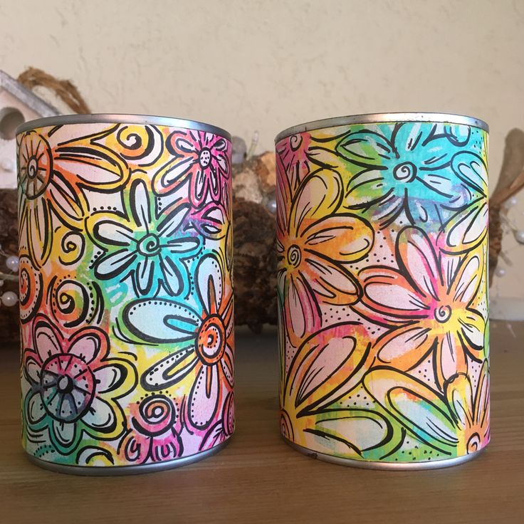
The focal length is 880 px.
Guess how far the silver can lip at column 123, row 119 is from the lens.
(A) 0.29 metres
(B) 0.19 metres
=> (A)
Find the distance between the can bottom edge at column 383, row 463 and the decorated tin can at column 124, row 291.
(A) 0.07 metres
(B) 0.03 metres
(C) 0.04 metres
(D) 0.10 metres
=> (D)
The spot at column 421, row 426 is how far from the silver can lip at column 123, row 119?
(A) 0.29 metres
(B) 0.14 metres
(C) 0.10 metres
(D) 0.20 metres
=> (B)
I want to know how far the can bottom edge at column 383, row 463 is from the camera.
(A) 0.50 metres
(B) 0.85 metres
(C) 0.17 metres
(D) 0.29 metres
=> (D)
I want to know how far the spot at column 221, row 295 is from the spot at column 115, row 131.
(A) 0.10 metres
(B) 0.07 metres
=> (B)
